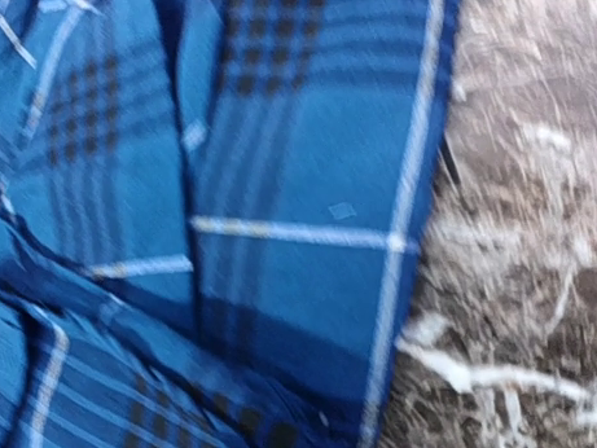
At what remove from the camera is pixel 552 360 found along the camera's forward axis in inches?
4.14

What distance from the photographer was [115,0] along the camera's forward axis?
153 millimetres

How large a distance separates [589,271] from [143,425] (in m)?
0.138

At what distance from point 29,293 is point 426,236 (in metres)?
0.144

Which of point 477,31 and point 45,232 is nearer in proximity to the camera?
point 477,31

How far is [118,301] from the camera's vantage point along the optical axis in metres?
0.135

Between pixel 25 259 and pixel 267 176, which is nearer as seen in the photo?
pixel 267 176

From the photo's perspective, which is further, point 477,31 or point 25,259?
point 25,259

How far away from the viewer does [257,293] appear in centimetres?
12.5

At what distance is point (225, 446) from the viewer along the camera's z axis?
4.43 inches

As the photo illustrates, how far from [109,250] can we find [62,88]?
7.5cm

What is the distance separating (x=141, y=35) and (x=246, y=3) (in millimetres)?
41

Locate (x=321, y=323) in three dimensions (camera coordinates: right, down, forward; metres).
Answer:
(0.007, 0.027, 0.120)

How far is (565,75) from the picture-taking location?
118 millimetres

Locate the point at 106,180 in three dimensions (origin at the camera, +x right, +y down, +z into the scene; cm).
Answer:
(-6.6, -1.6, 14.3)

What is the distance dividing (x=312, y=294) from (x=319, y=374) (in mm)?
23

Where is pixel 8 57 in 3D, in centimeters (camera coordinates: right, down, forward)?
(-14.5, -8.8, 18.2)

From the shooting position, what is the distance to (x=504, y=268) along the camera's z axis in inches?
4.53

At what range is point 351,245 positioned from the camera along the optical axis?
4.73 inches

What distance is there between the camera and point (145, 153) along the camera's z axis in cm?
14.0

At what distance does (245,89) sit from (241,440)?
0.106 m
